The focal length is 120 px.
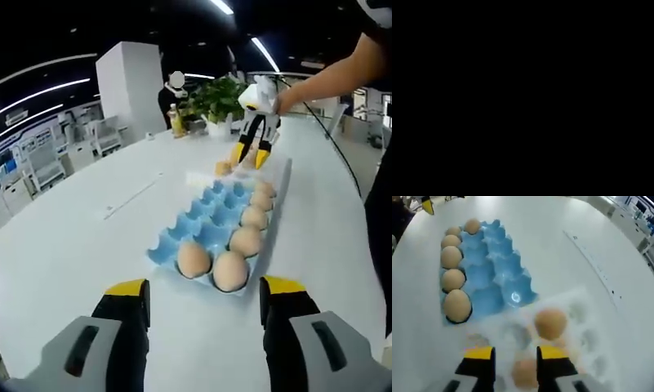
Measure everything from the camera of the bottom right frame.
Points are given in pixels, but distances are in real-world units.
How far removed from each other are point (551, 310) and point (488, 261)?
0.408 ft

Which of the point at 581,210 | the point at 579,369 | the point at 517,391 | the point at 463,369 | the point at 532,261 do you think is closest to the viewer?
the point at 463,369

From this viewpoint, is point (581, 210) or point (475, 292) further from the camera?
point (581, 210)

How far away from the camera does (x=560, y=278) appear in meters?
0.235

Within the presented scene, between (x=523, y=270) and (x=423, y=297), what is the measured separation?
0.627 feet

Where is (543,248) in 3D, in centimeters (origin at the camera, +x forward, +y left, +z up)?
(27.2, -4.9, 10.8)

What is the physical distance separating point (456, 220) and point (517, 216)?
0.204 m

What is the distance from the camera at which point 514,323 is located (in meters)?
0.151

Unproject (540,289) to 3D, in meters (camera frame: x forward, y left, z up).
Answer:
(0.215, -0.031, 0.008)

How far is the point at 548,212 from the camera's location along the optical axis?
0.392 meters

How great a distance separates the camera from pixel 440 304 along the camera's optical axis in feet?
0.568

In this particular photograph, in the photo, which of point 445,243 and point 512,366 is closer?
point 512,366

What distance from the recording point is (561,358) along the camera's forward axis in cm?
7.9

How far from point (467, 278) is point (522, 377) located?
158mm

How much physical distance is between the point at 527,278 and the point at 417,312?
208 mm

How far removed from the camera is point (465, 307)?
0.140 m

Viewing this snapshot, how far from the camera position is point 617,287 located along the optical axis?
260 mm

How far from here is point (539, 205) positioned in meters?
0.419

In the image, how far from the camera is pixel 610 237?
41.1 centimetres

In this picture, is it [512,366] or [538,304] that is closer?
[512,366]

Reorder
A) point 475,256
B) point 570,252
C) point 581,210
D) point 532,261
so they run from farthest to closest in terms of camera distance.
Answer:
1. point 581,210
2. point 570,252
3. point 532,261
4. point 475,256

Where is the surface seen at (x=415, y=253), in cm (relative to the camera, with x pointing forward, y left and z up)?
(21.4, 28.3, 10.6)

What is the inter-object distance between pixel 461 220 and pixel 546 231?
0.269m
